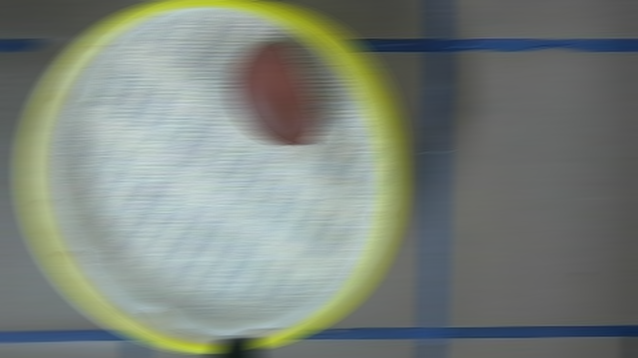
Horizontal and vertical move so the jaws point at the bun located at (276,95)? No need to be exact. 8 cm to the left and 6 cm up
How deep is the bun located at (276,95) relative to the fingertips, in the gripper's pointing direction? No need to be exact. about 21 cm
